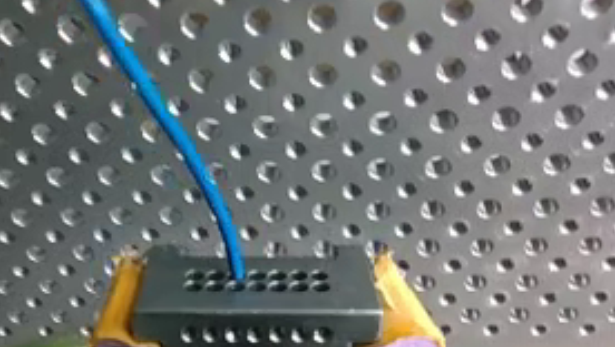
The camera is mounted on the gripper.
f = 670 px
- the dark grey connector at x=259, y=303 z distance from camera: 111 mm
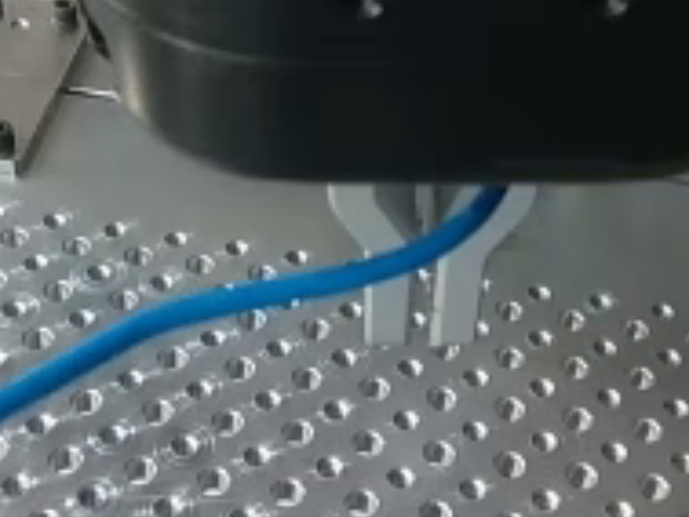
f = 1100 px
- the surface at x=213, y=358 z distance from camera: 326 mm
